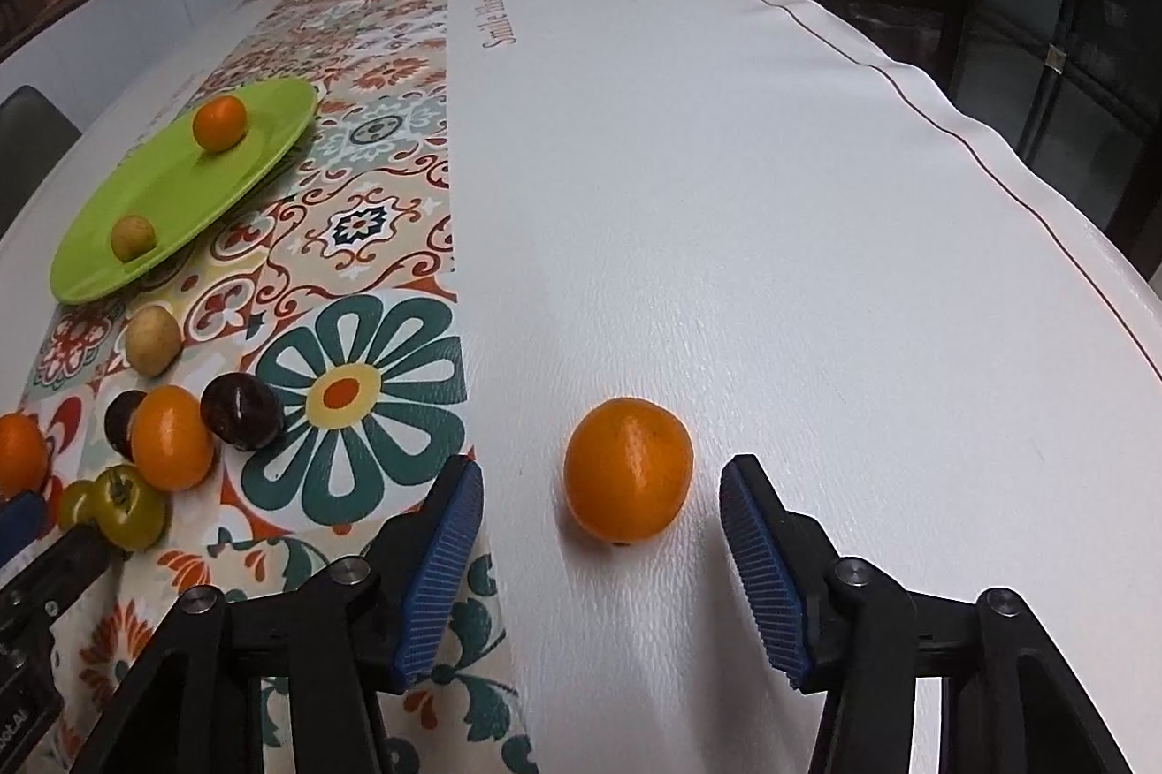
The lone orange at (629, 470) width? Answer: 3.0 centimeters
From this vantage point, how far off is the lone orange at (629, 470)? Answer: 11.7 centimeters
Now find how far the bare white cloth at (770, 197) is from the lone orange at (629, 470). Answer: 14.3 centimeters
